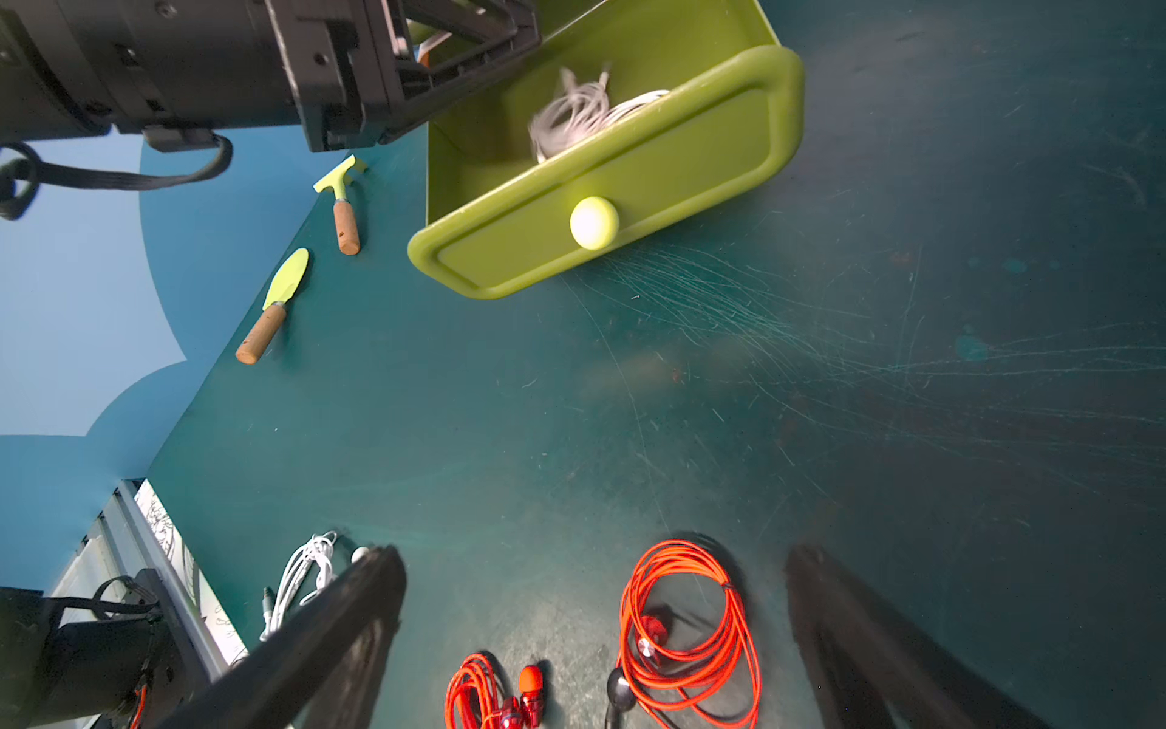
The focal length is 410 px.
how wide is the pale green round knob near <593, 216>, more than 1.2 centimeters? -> yep
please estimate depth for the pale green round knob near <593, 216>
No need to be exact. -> I'd estimate 8 inches.
